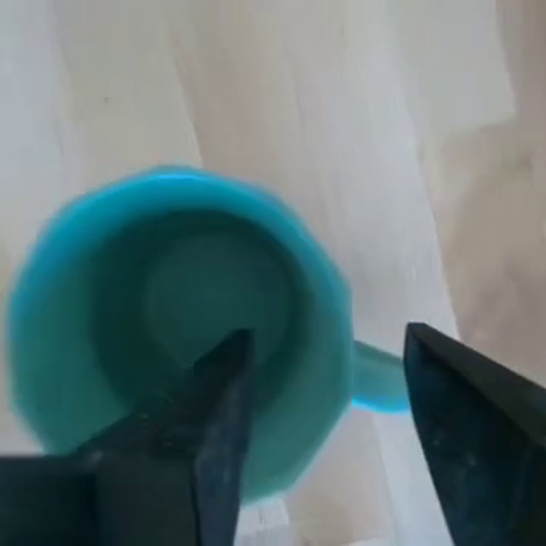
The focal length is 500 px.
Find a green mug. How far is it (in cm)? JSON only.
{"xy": [176, 260], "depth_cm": 20.7}
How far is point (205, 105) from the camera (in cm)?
21.5
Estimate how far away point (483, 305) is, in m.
0.220
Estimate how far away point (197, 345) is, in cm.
21.0
